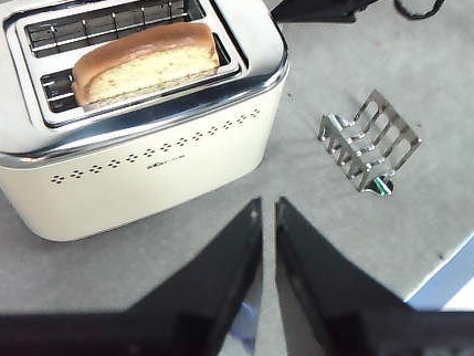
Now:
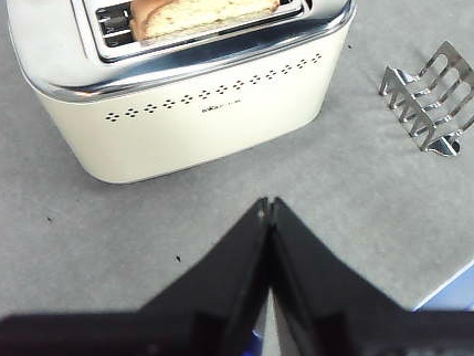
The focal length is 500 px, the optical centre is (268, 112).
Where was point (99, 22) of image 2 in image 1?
[44, 87]
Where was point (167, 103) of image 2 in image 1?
[112, 163]
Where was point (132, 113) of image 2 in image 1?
[77, 174]
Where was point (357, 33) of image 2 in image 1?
[296, 82]
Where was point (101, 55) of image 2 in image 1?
[46, 121]
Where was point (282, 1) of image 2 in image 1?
[221, 62]
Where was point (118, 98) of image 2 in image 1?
[64, 162]
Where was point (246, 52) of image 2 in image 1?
[189, 111]
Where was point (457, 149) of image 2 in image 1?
[391, 188]
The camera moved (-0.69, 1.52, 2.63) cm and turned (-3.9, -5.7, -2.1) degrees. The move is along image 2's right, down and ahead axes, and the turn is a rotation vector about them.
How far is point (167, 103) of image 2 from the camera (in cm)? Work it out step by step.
Match in image 1: (112, 163)
Lens distortion: small
Without the rotation = (112, 163) rotated by (3.9, 5.7, 2.1) degrees = (165, 123)
Disparity in y = 123 - 103 = 20 px
Pixels from centre = 123 - 112 = 11 px
Depth = (focal length * move down - pixels from centre * move ahead) / disparity = (500 * 1.52 - 11 * 2.63) / 20 = (760 - 28.93) / 20 = 731.07 / 20 = 36.6 cm
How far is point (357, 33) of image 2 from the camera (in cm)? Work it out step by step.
Match in image 1: (296, 82)
Lens distortion: small
Without the rotation = (296, 82) rotated by (3.9, 5.7, 2.1) degrees = (348, 49)
Disparity in y = 49 - 33 = 16 px
Pixels from centre = 49 - 112 = -63 px
Depth = (focal length * move down - pixels from centre * move ahead) / disparity = (500 * 1.52 - (-63) * 2.63) / 16 = (760 - (-165.69)) / 16 = 925.69 / 16 = 57.9 cm
